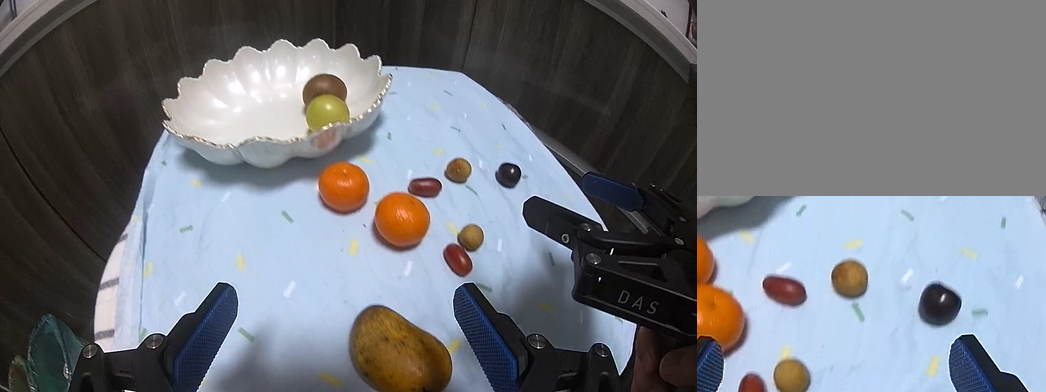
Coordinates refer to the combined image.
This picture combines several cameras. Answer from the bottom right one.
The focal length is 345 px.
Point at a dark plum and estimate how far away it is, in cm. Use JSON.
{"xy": [940, 302], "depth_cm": 22.1}
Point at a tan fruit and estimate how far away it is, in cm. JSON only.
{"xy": [792, 377], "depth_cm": 19.2}
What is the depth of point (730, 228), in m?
0.30
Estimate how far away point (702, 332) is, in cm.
19.7
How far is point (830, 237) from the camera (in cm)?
29.4
